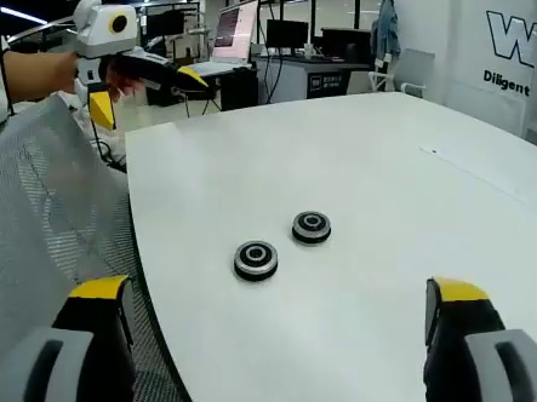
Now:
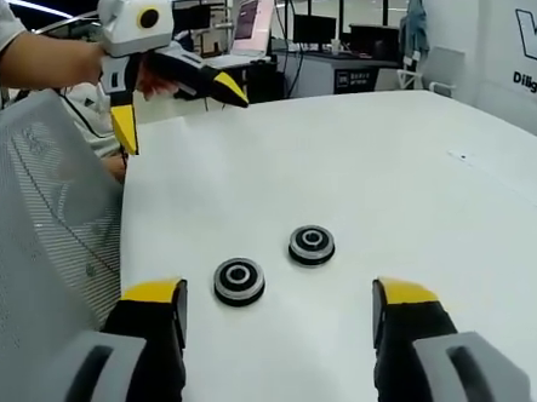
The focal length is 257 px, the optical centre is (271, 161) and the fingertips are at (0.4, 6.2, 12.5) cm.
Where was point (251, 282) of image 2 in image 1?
[267, 260]
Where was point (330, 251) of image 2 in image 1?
[327, 231]
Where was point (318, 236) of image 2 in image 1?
[316, 219]
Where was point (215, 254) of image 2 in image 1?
[228, 239]
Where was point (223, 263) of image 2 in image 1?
[242, 244]
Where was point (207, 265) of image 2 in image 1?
[226, 248]
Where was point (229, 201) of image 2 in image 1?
[232, 195]
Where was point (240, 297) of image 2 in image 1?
[259, 272]
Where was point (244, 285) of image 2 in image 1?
[261, 262]
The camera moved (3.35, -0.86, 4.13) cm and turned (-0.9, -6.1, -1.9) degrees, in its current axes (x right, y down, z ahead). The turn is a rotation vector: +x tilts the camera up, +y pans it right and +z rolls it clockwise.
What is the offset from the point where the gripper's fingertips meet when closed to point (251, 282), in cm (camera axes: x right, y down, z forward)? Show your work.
Match in image 1: (267, 260)
Lens distortion: small
Without the rotation = (267, 260) rotated by (0.9, 6.1, 1.9) degrees = (291, 256)
Parallax in x = 291 - 251 = 40 px
Pixels from centre = 291 - 271 = 20 px
Depth = (focal length * move right - pixels from centre * move ahead) / parallax = (257 * 3.35 - 20 * 4.13) / 40 = (860.95 - 82.6) / 40 = 778.35 / 40 = 19.5 cm
Right of the camera: about -1.7 cm
Down from the camera: about 10.1 cm
From the fingertips = (right, down, depth) - fingertips = (-1.7, 10.1, 19.5) - (0.4, 6.2, 12.5) = (-2.1, 3.9, 7.0) cm
Between the fingers? no
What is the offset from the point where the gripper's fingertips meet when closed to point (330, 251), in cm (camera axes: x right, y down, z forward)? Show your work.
Match in image 1: (327, 231)
Lens distortion: small
Without the rotation = (327, 231) rotated by (0.9, 6.1, 1.9) degrees = (354, 231)
Parallax in x = 354 - 330 = 24 px
Pixels from centre = 354 - 271 = 83 px
Depth = (focal length * move right - pixels from centre * move ahead) / parallax = (257 * 3.35 - 83 * 4.13) / 24 = (860.95 - 342.79) / 24 = 518.16 / 24 = 21.6 cm
Right of the camera: about 5.2 cm
Down from the camera: about 8.1 cm
From the fingertips = (right, down, depth) - fingertips = (5.2, 8.1, 21.6) - (0.4, 6.2, 12.5) = (4.8, 1.9, 9.1) cm
Between the fingers? no
